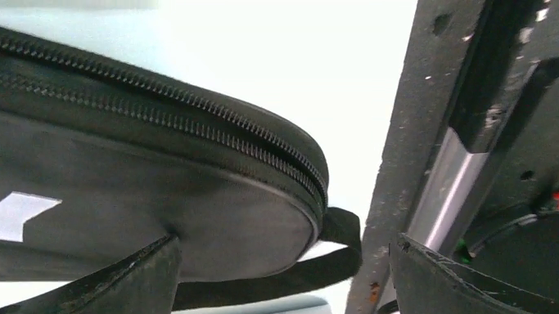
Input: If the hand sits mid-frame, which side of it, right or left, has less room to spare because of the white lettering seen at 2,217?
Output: left
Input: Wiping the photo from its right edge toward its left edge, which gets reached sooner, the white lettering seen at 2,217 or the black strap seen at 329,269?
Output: the black strap
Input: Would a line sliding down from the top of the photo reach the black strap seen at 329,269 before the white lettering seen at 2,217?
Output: no
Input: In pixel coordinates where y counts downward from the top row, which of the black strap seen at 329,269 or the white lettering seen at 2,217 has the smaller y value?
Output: the white lettering
